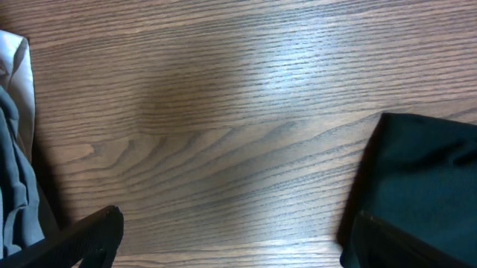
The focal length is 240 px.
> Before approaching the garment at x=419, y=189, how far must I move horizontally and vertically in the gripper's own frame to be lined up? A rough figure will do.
0.17 meters to the right, 0.07 meters down
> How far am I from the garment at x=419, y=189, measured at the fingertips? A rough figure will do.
about 0.21 meters
